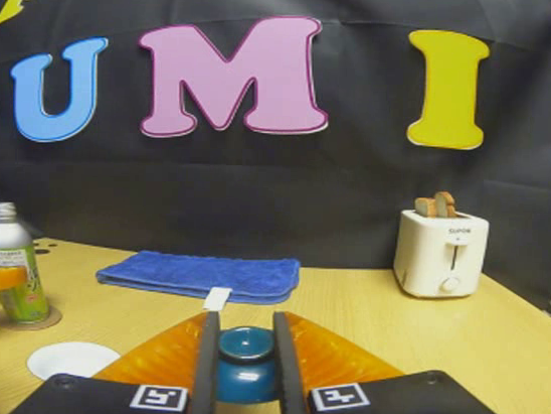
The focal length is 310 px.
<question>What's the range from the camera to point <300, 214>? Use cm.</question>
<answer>54.6 cm.</answer>
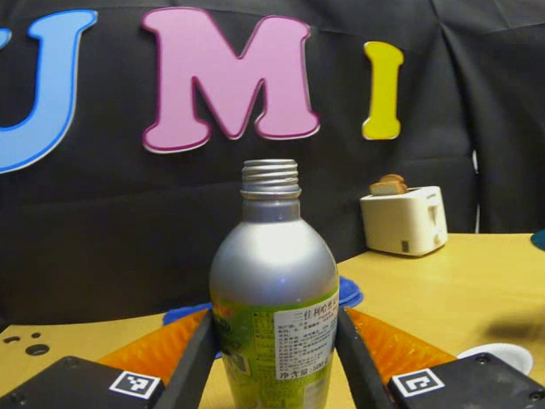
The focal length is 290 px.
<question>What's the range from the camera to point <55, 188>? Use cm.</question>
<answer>36.8 cm.</answer>
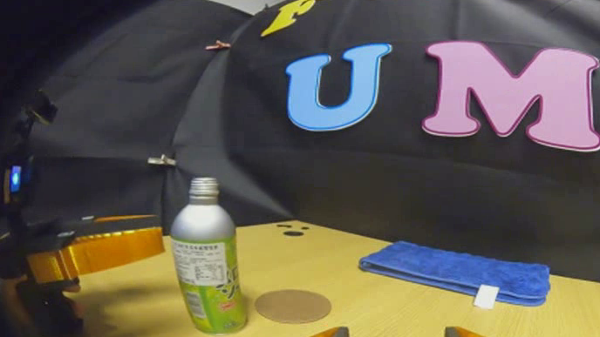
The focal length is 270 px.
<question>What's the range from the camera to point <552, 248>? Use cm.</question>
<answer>29.5 cm.</answer>
